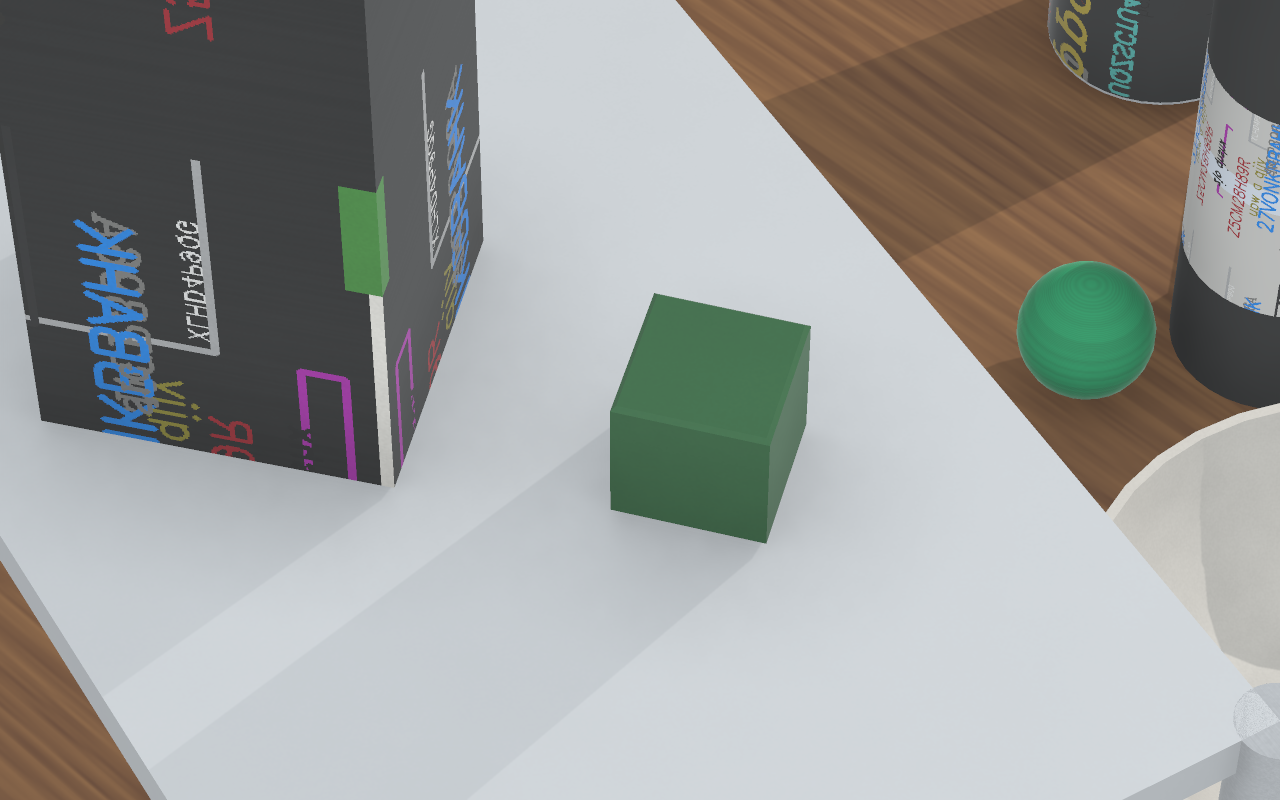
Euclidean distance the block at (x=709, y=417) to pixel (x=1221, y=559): 0.4 m.
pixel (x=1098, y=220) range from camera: 1.3 m.
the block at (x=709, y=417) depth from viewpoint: 0.9 m.
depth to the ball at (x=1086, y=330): 1.3 m.
